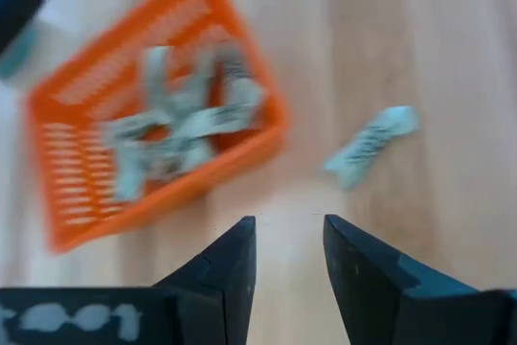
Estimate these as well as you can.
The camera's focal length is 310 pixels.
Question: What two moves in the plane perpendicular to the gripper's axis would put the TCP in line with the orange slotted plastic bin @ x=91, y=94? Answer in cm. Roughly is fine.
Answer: 13 cm to the left, 4 cm up

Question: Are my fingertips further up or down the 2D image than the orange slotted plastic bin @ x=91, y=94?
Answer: down

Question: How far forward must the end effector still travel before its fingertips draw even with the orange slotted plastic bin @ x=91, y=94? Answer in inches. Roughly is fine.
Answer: approx. 5 in

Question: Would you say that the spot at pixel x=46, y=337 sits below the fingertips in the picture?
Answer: yes

